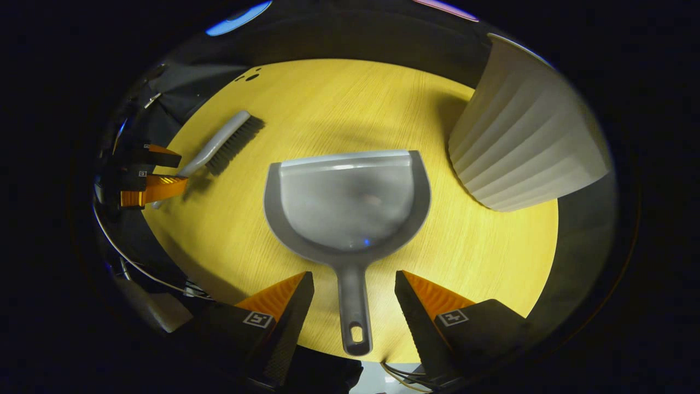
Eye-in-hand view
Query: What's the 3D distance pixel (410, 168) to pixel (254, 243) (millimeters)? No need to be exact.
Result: about 237 millimetres
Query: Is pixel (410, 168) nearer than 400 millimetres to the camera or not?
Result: yes
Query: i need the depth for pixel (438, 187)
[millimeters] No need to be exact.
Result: about 224 millimetres
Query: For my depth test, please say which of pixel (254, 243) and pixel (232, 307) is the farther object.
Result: pixel (254, 243)
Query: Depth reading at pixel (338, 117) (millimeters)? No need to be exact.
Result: about 276 millimetres
